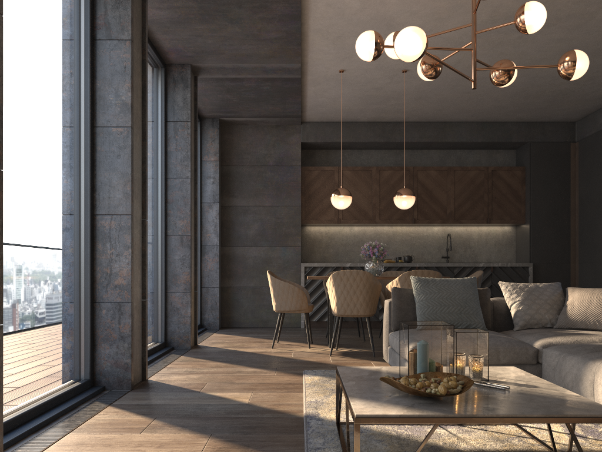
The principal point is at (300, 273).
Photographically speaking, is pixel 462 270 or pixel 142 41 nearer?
pixel 142 41

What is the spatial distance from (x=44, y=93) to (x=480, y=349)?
2.72m

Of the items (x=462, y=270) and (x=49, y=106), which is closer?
(x=49, y=106)

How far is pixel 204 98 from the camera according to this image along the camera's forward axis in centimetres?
655

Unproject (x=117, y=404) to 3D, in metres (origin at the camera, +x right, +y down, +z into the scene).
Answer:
(-1.12, 0.80, 3.19)

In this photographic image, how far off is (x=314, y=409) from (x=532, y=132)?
6485 mm

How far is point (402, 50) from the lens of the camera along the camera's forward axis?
2.92m

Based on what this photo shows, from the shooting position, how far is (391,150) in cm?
820

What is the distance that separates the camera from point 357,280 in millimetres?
4923

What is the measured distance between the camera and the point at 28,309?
278 centimetres

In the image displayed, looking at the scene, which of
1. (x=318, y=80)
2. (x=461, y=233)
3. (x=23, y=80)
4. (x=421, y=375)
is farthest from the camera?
(x=461, y=233)

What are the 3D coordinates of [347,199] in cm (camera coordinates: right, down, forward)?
(51, -81, 567)

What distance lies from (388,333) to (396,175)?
164 inches

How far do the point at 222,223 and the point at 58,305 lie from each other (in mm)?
4689

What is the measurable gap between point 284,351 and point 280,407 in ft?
7.31

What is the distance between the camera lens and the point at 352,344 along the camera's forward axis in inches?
233

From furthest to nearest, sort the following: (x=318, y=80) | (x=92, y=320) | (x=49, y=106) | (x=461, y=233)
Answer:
(x=461, y=233), (x=318, y=80), (x=92, y=320), (x=49, y=106)

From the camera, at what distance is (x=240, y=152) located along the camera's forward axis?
25.3ft

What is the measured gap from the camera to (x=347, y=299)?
4.97 m

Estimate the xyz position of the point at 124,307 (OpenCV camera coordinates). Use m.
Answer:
(-1.21, 0.23, 3.56)

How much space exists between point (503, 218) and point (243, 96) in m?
4.25

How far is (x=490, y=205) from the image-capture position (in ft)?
25.8

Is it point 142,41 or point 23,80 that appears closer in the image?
point 23,80
